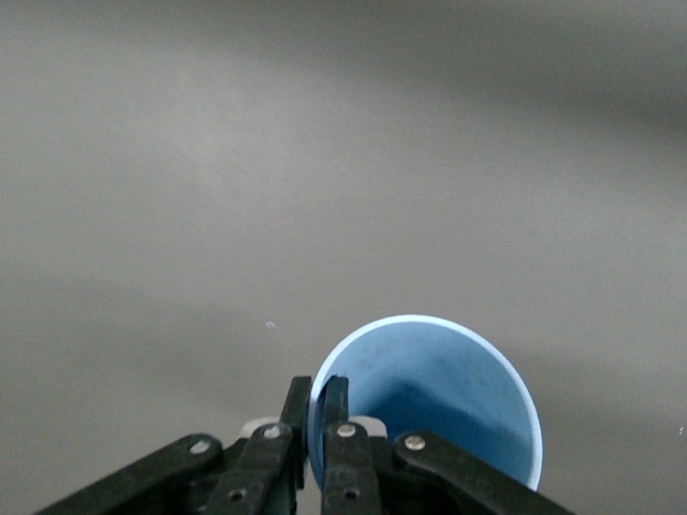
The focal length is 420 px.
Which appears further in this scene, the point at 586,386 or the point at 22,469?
the point at 22,469

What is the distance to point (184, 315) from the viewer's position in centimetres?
45.3

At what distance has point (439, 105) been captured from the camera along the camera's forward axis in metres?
0.424

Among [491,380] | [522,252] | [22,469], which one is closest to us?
[491,380]

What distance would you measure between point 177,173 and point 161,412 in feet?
0.869

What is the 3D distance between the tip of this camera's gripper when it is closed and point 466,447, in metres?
0.069

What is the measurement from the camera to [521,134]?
422 millimetres

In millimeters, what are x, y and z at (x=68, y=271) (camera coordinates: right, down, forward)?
(-308, 11, 456)

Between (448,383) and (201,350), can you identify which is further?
(201,350)

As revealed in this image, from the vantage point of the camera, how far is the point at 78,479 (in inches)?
18.55

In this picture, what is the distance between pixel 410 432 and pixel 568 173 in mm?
396

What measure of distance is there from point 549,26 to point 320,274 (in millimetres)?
341

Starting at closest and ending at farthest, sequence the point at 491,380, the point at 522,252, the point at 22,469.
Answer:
the point at 491,380
the point at 522,252
the point at 22,469

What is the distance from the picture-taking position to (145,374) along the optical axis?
0.459m

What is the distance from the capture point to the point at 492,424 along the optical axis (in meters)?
0.166

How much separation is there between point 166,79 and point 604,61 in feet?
1.472

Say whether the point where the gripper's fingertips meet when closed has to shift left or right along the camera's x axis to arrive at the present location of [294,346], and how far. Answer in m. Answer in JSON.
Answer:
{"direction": "left", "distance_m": 0.046}

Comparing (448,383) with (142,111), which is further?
(142,111)

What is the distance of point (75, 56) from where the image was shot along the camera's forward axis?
1.437 feet

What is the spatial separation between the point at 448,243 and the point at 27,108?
47.3 cm

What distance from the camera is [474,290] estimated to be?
436 millimetres

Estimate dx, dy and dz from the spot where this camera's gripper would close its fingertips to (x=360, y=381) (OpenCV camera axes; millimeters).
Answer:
(16, -9, 21)

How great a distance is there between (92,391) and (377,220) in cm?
37.0

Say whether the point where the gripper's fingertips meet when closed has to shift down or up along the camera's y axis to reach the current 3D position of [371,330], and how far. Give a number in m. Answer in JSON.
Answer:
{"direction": "up", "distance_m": 0.035}

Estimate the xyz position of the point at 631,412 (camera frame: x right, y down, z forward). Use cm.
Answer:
(30.2, 15.9, 43.6)

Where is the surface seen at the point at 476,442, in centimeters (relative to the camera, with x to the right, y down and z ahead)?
(5.5, 7.7, 17.6)

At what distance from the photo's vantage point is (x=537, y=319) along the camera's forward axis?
435 millimetres
